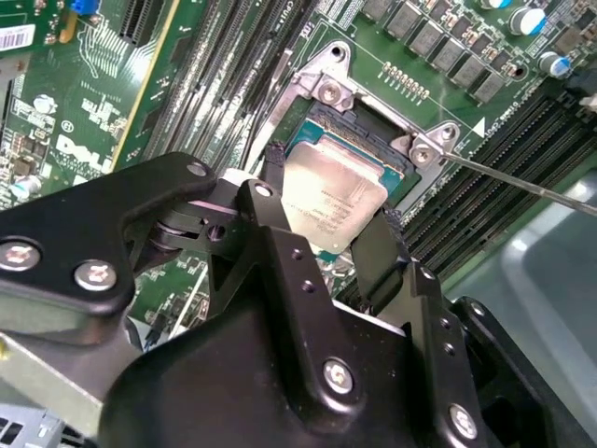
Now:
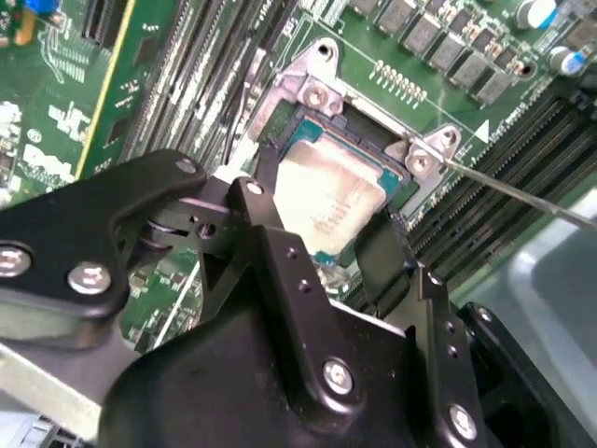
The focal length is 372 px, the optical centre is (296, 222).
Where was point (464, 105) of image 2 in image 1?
[462, 102]
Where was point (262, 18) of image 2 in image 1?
[282, 21]
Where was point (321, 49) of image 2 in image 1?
[334, 50]
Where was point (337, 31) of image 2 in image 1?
[349, 34]
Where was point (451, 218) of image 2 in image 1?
[450, 207]
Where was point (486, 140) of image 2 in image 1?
[482, 135]
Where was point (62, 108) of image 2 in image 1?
[95, 101]
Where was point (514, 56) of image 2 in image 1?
[508, 59]
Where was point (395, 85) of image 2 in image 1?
[401, 84]
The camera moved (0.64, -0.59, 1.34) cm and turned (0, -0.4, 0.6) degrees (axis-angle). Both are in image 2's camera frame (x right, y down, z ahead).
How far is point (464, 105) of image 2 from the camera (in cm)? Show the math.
Same point in image 1: (462, 102)
Lens distortion: small
With the camera's turn undone = (462, 102) rotated by (0, 0.4, -0.6) degrees = (464, 100)
Disparity in y = 100 - 105 = -5 px, too small to triangulate
Depth ≈ 13.2 cm
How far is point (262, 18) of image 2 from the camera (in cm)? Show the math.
Same point in image 1: (282, 21)
Lens distortion: small
With the camera's turn undone = (282, 21) rotated by (0, 0.4, -0.6) degrees = (282, 21)
Disparity in x = 282 - 262 = 20 px
Pixels from centre = 282 - 296 = -14 px
Depth = (focal length * move right - pixels from centre * move ahead) / disparity = (372 * 0.64 - (-14) * 1.34) / 20 = (238.08 - (-18.76)) / 20 = 256.84 / 20 = 12.8 cm
